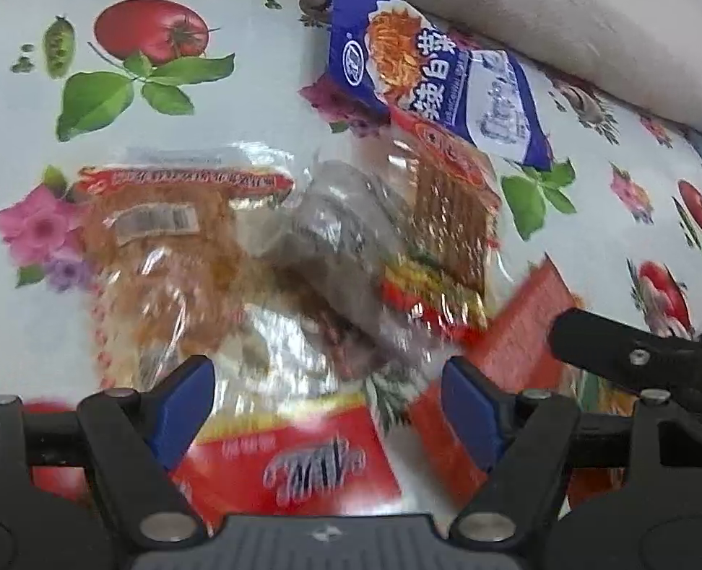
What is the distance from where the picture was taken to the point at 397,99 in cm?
31.3

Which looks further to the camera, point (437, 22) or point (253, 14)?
point (437, 22)

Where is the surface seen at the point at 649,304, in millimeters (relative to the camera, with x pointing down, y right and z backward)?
(18, 210, -340)

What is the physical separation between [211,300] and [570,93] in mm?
402

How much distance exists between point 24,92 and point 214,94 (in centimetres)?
10.0

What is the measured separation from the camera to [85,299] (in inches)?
7.29

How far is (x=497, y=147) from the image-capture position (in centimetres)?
34.3

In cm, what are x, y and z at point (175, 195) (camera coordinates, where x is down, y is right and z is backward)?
(-3.7, -7.3, -21.4)

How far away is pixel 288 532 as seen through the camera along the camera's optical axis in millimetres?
62

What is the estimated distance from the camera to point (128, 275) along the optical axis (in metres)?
0.193

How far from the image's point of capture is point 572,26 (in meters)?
0.416

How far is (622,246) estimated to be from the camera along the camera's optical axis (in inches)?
14.03

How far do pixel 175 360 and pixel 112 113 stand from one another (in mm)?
127

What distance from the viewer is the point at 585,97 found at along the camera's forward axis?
0.464 metres

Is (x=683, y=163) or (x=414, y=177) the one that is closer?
(x=414, y=177)

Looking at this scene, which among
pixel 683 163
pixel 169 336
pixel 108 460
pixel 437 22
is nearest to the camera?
pixel 108 460

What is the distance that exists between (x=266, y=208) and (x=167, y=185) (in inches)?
1.79

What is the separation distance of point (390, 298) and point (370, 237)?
26mm

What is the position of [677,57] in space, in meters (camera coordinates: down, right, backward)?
(-0.239, 0.360, -0.472)

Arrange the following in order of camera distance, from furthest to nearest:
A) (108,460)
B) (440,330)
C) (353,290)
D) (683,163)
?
(683,163) → (440,330) → (353,290) → (108,460)

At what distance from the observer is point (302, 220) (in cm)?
20.6

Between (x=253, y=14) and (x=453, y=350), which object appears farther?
(x=253, y=14)

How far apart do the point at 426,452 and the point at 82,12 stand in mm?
294
